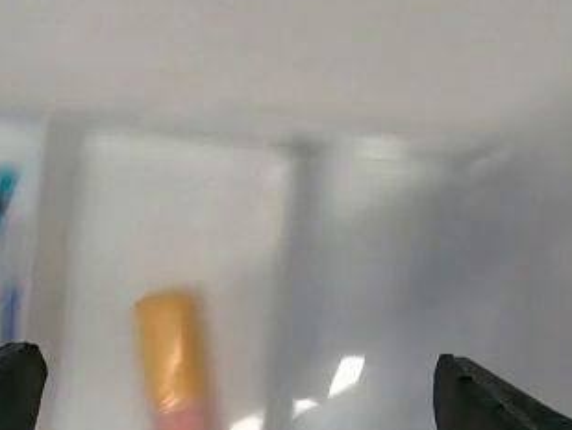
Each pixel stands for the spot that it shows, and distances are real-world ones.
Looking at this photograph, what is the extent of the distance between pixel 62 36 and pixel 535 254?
222mm

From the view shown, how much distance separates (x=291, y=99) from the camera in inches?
11.95

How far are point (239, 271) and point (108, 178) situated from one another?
0.071 metres

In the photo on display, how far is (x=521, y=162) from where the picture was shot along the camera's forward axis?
283mm

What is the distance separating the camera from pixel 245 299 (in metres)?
0.295

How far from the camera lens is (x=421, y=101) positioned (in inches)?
11.53

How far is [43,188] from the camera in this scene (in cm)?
31.5

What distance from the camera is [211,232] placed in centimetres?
30.0

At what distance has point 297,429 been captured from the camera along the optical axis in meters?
0.286

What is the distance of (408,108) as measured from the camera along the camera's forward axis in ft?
0.963

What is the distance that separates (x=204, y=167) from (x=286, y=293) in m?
0.062

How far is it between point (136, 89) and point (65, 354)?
0.389ft

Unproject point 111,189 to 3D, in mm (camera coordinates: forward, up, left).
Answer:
(312, 10, 75)

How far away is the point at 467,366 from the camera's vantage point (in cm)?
13.2

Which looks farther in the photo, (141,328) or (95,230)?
(95,230)

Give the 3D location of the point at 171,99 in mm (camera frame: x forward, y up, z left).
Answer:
(314, 49, 49)

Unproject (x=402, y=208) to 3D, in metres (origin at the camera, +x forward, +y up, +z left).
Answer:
(0.287, 0.002, -0.045)

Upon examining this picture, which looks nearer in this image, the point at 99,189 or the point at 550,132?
the point at 550,132

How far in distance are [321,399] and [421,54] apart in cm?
14.2

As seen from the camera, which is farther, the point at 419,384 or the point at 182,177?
the point at 182,177

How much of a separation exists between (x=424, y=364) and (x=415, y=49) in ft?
0.406
